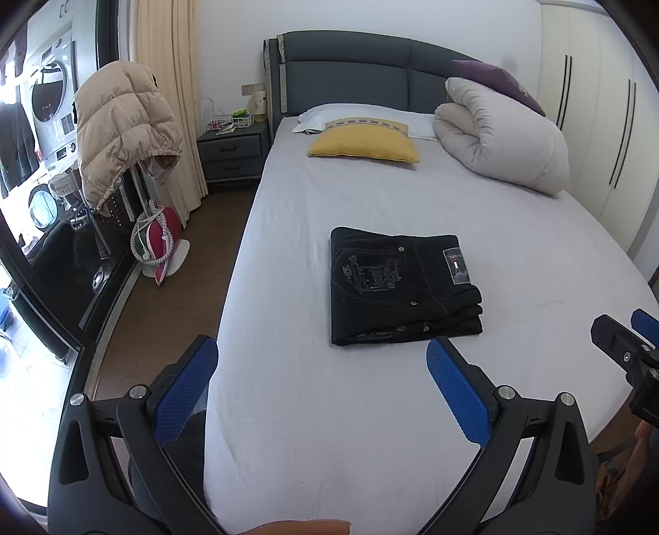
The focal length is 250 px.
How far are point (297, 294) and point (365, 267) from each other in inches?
4.80

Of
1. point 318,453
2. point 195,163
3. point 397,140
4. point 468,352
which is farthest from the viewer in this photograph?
point 195,163

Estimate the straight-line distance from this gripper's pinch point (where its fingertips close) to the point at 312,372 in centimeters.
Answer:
22.2

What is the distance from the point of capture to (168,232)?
1.159 meters

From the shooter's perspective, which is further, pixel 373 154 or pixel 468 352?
pixel 373 154

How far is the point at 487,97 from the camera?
757mm

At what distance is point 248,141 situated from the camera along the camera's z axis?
1612 mm

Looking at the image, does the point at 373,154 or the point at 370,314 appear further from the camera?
the point at 373,154

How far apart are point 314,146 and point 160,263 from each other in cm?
94.4

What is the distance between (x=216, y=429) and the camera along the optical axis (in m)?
0.258

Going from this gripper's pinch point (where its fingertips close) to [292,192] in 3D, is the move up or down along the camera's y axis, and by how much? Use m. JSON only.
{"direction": "up", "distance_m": 0.261}

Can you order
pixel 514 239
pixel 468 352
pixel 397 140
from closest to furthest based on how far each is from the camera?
pixel 468 352 < pixel 514 239 < pixel 397 140

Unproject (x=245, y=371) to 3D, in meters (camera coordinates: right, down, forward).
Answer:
(-0.106, 0.139, 0.325)

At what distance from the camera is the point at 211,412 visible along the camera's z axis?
276 millimetres

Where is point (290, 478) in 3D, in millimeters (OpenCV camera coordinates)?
(-37, 235, 220)

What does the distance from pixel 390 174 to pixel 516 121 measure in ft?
2.146

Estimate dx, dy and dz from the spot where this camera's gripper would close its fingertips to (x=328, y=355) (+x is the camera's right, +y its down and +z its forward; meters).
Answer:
(0.008, 0.083, 0.217)

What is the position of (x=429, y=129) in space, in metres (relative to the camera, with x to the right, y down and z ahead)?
(0.693, -0.917, 1.399)

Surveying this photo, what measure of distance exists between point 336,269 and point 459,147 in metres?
1.091

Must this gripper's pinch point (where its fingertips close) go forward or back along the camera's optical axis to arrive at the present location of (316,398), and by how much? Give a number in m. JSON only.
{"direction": "forward", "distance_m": 0.169}

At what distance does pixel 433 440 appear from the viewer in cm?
24.8

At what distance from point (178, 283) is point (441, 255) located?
1.267 metres

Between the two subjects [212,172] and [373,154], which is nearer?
[373,154]

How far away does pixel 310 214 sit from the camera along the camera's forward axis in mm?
630

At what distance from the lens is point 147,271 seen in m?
1.219

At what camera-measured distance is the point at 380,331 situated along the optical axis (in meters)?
0.341

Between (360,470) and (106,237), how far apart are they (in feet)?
5.543
